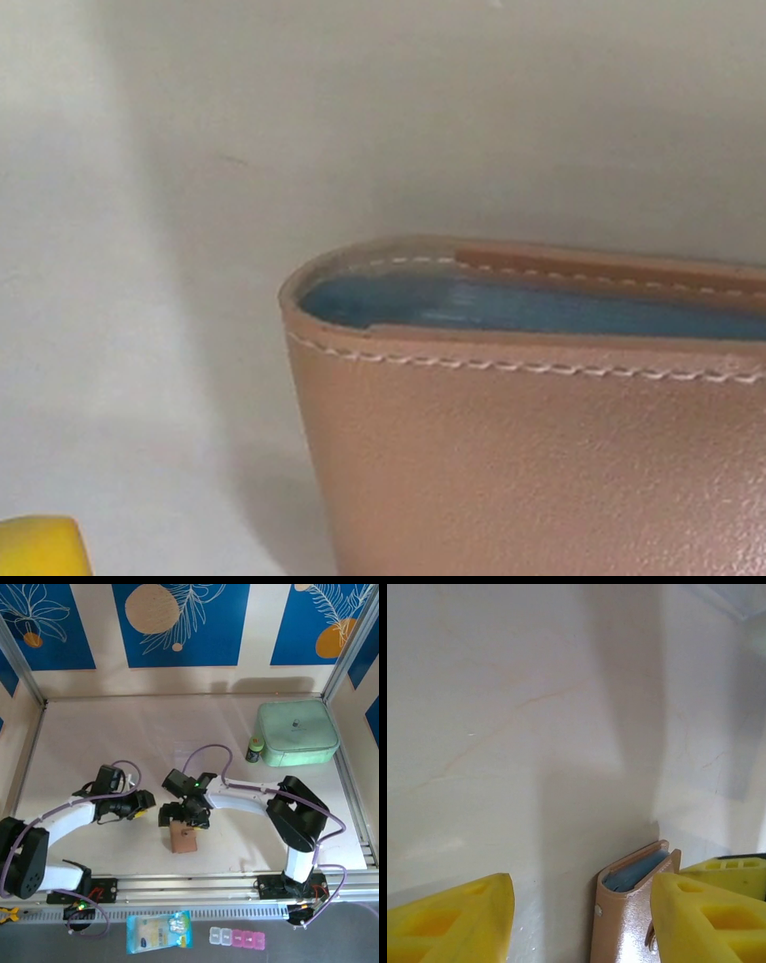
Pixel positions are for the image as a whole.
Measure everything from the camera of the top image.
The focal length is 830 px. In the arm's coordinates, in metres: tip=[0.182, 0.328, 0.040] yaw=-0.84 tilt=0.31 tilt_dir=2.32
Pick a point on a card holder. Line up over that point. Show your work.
Card holder: pixel (612, 521)
Where the gripper would land: (498, 545)
Error right in the picture ≈ 0.012 m
Error up in the picture ≈ 0.006 m
Picture right, in the arm's axes = (cos(yaw), sin(yaw)) = (cos(-0.84), sin(-0.84)) = (0.667, -0.745)
Picture up, in the arm's axes = (-sin(yaw), cos(yaw)) = (0.745, 0.667)
Move = error right × picture right + error up × picture up = 0.012 × (0.667, -0.745) + 0.006 × (0.745, 0.667) = (0.012, -0.005) m
New position = tip + move = (0.182, 0.328) + (0.012, -0.005) = (0.194, 0.323) m
Distance to move = √(0.012² + (-0.005)²) = 0.013 m
Lined up to begin with (within 0.02 m)? 0.013 < 0.02, so yes
